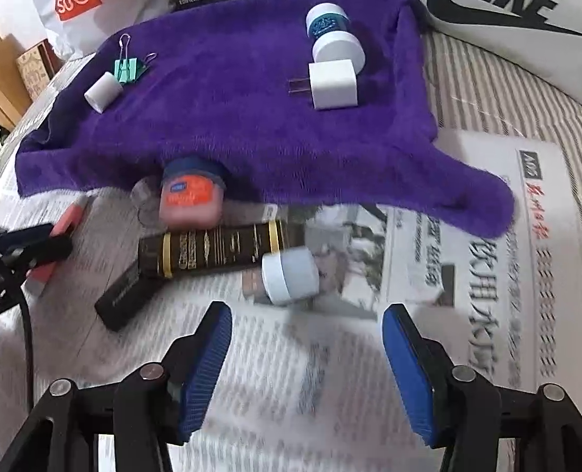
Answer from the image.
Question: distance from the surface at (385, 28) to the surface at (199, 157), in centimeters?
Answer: Around 19.1 cm, point to point.

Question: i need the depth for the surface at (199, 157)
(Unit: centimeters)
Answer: Depth: 16.3 cm.

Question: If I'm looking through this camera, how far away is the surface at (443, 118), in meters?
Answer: About 0.188 m from the camera.

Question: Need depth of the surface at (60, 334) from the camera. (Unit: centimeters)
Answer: 16.4 cm or so.

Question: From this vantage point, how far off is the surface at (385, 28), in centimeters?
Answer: Roughly 22.1 cm from the viewpoint.

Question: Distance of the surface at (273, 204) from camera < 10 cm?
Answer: no

